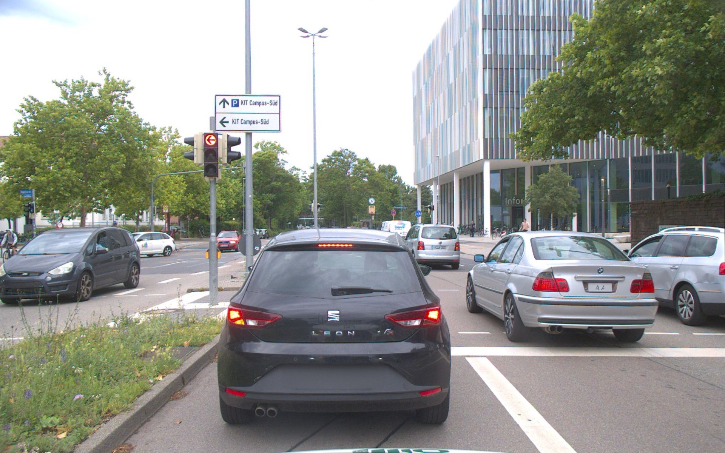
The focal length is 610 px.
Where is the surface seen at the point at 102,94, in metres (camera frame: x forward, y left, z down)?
(46.64, 20.33, -9.36)

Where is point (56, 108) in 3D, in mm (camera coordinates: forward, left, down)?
(42474, 21759, -7617)

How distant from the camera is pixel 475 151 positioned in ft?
223

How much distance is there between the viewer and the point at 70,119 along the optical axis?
41331 mm

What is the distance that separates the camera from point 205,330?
7.55 meters

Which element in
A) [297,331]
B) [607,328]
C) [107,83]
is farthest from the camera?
[107,83]

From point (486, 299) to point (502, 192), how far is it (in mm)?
71707

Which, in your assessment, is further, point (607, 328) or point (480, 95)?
point (480, 95)

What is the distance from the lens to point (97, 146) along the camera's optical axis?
49.3 m

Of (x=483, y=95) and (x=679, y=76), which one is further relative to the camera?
(x=483, y=95)

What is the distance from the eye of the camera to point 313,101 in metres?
42.3

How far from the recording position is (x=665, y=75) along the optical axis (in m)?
15.7

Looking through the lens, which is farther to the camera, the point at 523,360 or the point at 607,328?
the point at 523,360

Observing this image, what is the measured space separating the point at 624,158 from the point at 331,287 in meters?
68.7

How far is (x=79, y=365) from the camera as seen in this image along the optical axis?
17.9 ft

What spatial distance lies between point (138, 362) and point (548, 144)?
732 inches

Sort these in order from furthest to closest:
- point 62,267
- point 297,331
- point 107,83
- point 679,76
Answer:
point 107,83 > point 679,76 > point 62,267 > point 297,331

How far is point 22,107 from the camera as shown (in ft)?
139

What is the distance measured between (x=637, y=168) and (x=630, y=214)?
4260cm

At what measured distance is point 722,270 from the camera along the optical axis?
887 cm

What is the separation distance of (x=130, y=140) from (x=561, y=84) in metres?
31.7

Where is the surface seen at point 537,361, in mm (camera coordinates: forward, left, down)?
(6851, -1901, 1487)

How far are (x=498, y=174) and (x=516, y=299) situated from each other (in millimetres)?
73186
